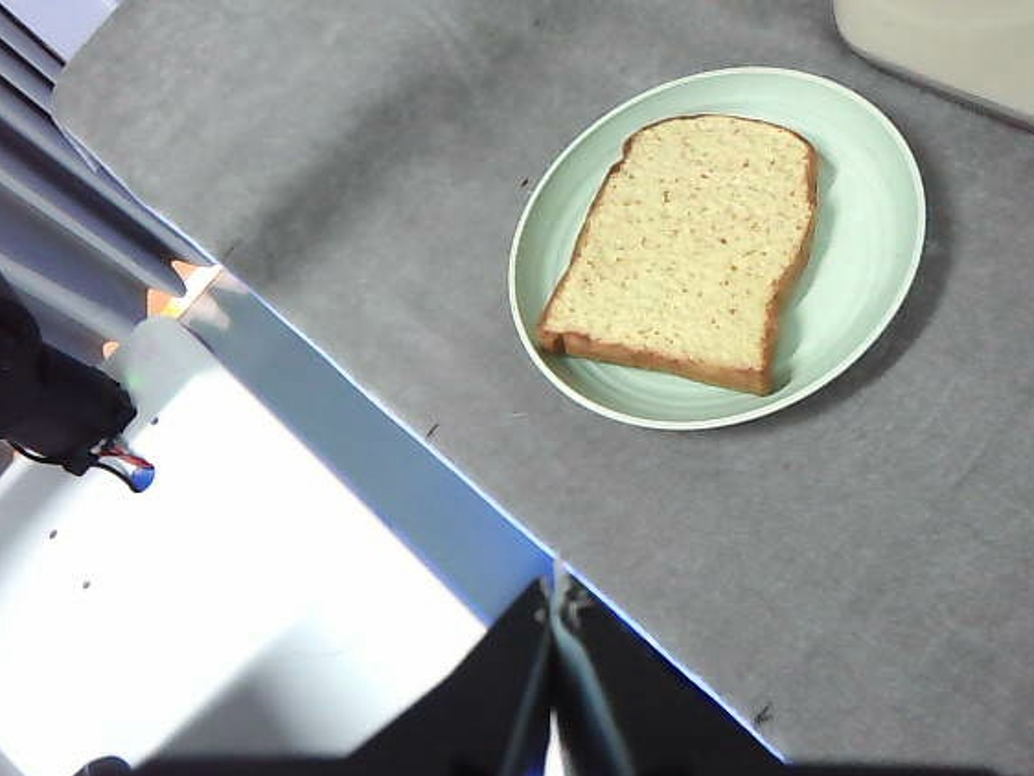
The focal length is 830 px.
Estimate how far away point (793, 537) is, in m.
0.356
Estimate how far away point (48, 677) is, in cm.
47.3
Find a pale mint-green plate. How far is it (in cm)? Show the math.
Pixel: (867, 243)
Edge pixels: (524, 345), (909, 153)
Size in pixels = sqrt((909 - 524)^2 + (345 - 153)^2) = 430 px
Actual size: about 19.9 cm
Depth = focal length * actual size / size in pixels = 830 * 19.9 / 430 = 38.4 cm
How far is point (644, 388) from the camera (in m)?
0.399
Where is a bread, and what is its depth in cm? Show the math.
Pixel: (696, 238)
Edge pixels: (585, 222), (803, 266)
Size in pixels = sqrt((803 - 585)^2 + (266 - 222)^2) = 222 px
Actual size: about 11.2 cm
Depth = focal length * actual size / size in pixels = 830 * 11.2 / 222 = 41.9 cm
